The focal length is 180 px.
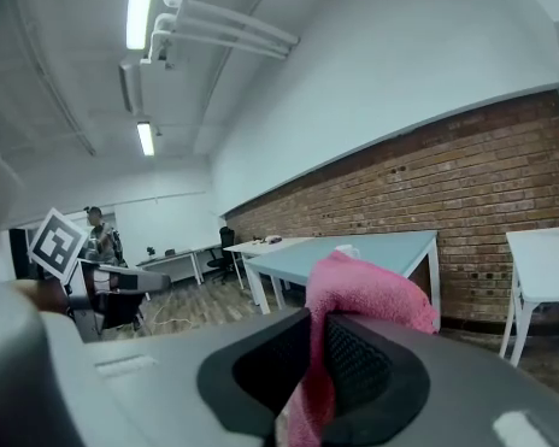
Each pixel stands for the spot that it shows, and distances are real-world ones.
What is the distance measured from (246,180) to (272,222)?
2.628 ft

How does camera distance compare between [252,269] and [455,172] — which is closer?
[455,172]

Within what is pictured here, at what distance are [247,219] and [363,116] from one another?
2724 mm

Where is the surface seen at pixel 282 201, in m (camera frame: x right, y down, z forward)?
(0.034, -0.271, 2.280)

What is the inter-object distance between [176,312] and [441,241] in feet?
10.738

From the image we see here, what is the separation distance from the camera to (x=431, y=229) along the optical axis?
0.878m

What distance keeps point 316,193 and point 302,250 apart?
64.4 centimetres

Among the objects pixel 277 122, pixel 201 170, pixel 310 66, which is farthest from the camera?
pixel 201 170

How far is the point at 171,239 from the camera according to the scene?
13.632ft

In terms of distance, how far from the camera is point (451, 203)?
2.466 feet

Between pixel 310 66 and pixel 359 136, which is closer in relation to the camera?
pixel 359 136

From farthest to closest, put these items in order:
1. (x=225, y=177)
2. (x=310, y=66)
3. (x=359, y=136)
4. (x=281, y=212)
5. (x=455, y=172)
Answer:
(x=225, y=177), (x=281, y=212), (x=310, y=66), (x=359, y=136), (x=455, y=172)

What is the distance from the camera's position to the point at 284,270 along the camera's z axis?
0.925m

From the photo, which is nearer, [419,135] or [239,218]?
[419,135]

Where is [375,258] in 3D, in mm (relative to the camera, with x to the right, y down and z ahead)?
(414, 157, 715)

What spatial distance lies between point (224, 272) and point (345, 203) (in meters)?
3.247

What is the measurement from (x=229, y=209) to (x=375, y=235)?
3123 mm

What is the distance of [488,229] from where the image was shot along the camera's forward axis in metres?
0.582

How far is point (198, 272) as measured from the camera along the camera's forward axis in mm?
3906

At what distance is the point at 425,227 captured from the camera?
90.9 cm

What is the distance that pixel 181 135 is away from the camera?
357.3cm

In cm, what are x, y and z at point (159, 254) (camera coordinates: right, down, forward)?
(-278.5, 70.7, 399.2)

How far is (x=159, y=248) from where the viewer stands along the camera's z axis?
4015 mm
